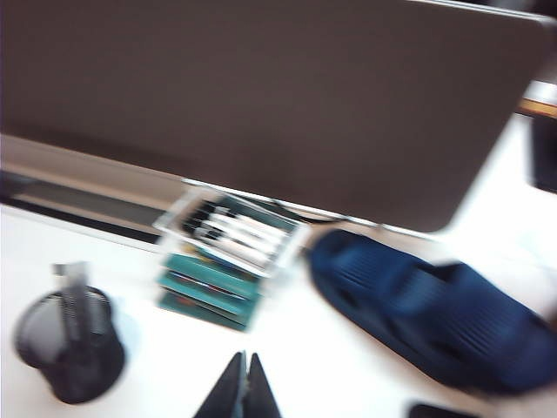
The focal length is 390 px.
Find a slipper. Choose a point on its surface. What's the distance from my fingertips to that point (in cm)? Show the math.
Where the fingertips would meet: at (246, 361), depth ≈ 9.6 cm
Slipper: at (441, 317), depth ≈ 43.0 cm
Ahead = object depth − fingertip depth = 43.0 − 9.6 = 33.4 cm
Right of the fingertips ≈ 18.0 cm
Down from the fingertips ≈ 8.1 cm
Distance = √(ahead² + right² + down²) = √(33.4² + 18.0² + 8.1²) = 38.8 cm
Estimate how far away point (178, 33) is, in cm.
50.1
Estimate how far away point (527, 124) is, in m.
0.901
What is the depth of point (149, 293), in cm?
53.5
